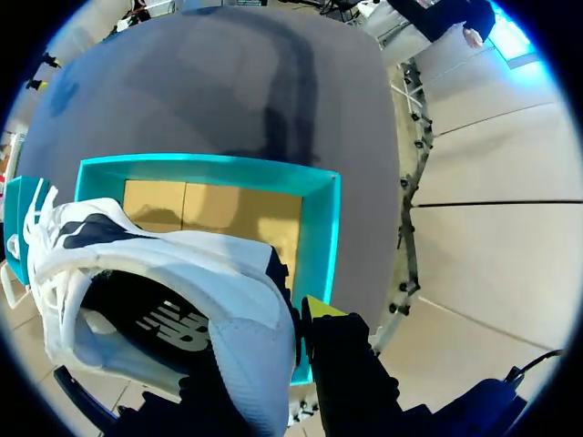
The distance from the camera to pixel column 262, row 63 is 32.7 cm.
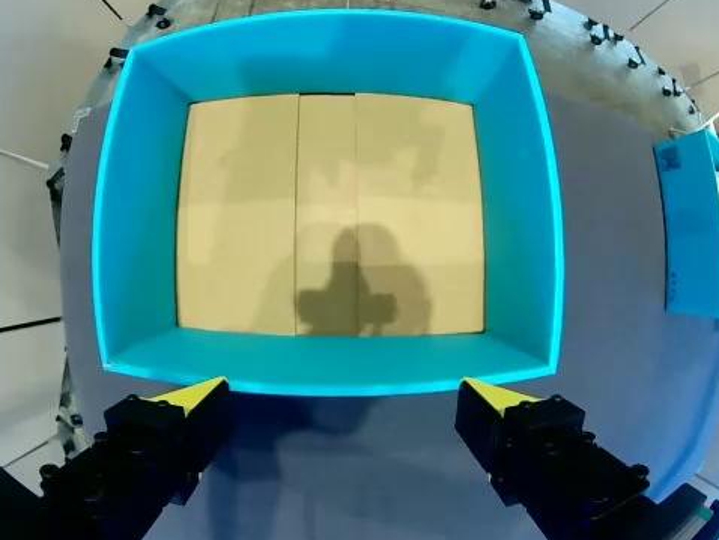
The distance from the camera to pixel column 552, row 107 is 35.1 cm.
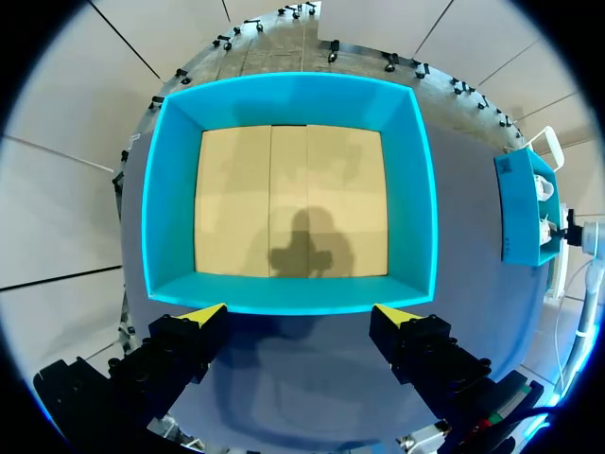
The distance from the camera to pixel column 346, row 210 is 34.1 cm.
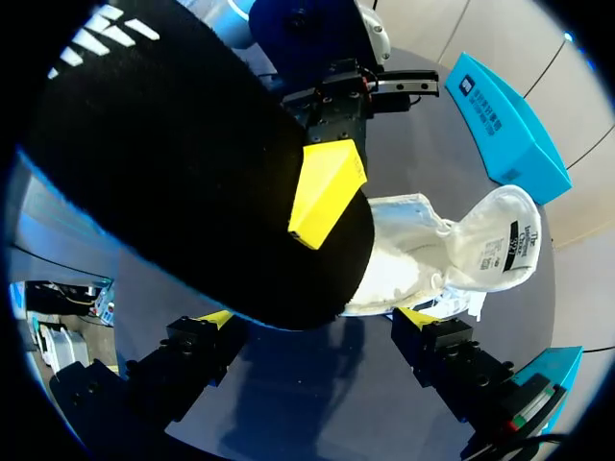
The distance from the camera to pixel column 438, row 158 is 28.6 cm.
